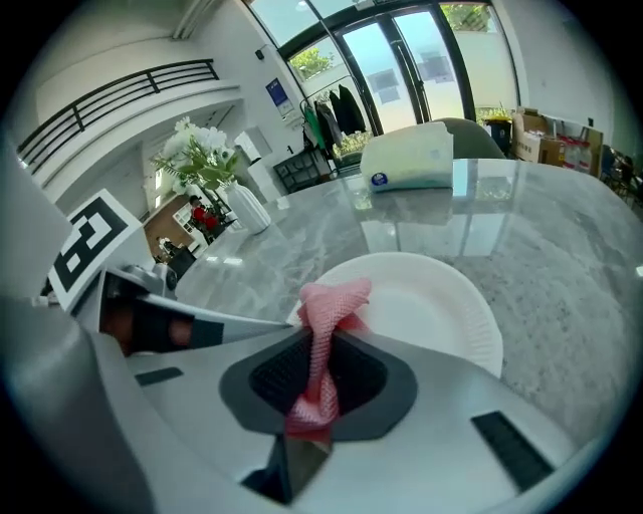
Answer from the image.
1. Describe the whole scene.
A gripper holds a piece of pink, textured material by a white plate on a shiny grey marble-patterned table. A white vase of flowers and a pale package are also on the table. Behind them is a bright room with glass doors, hanging clothes, cardboard boxes and an upper level with a black railing.
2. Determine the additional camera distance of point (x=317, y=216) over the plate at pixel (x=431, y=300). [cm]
Approx. 17.4 cm.
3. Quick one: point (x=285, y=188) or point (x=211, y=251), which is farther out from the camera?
Point (x=285, y=188).
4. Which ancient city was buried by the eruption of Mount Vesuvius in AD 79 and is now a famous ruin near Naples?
Pompeii
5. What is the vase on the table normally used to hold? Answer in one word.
Flowers
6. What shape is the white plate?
The white plate is round.
